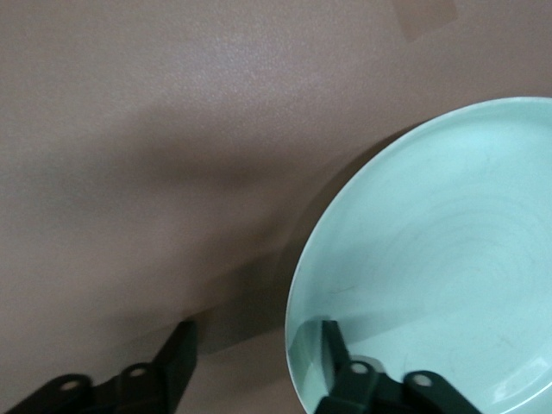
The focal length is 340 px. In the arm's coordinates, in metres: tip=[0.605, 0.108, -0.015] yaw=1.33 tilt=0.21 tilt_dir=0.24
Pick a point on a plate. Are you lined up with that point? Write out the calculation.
Plate: pixel (426, 258)
Spot straight below the gripper: (257, 337)
Gap right in the picture: about 0.079 m
Gap up in the picture: about 0.040 m
Picture right, in the arm's axes = (cos(yaw), sin(yaw)) = (cos(1.33), sin(1.33)) = (0.238, 0.971)
Picture up, in the arm's axes = (-sin(yaw), cos(yaw)) = (-0.971, 0.238)
Move = gap right * picture right + gap up * picture up = 0.079 * (0.238, 0.971) + 0.040 * (-0.971, 0.238) = (-0.020, 0.086) m
New position = tip + move = (0.605, 0.108) + (-0.020, 0.086) = (0.585, 0.194) m
Distance to move = sqrt((-0.020)^2 + 0.086^2) = 0.088 m
Lined up (within 0.02 m)? 0.088 >= 0.02, so no
